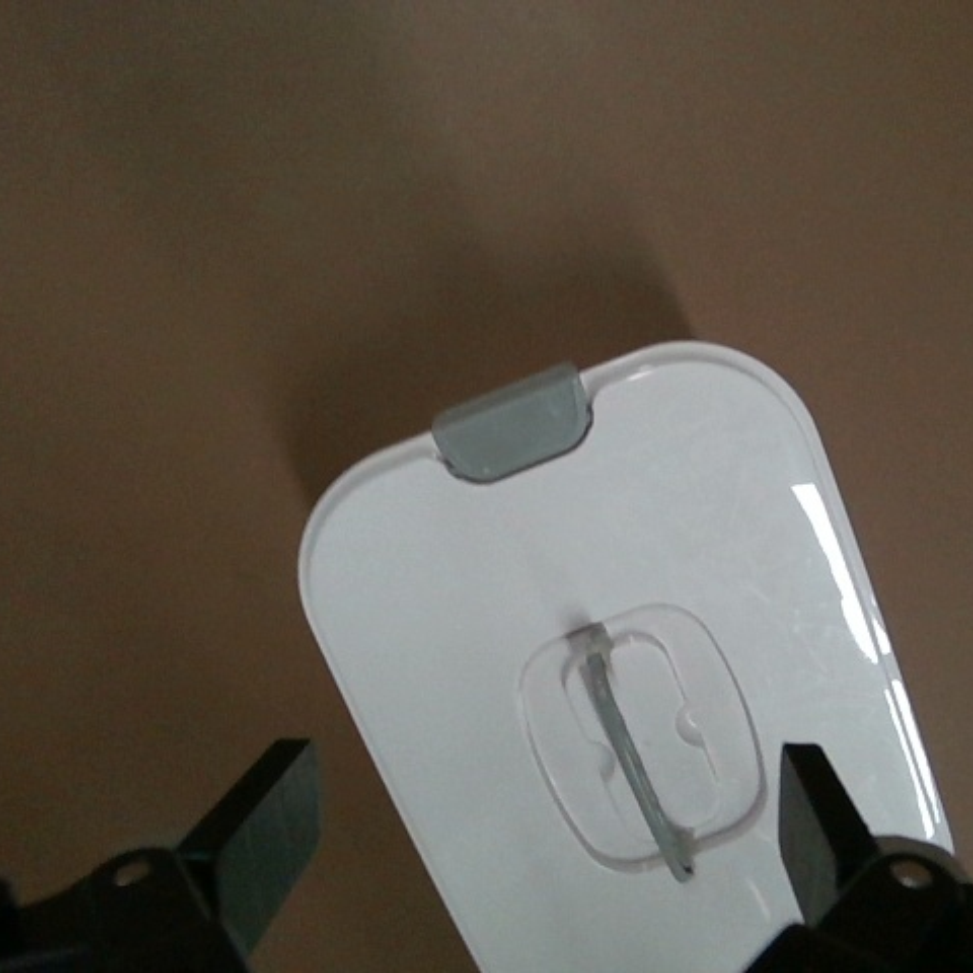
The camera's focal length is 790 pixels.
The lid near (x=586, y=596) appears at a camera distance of 34.2 centimetres.
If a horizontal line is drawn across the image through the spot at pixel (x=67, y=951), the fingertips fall above it.
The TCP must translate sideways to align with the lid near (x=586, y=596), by 0.4 centimetres right.
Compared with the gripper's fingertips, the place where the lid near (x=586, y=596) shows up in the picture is higher.
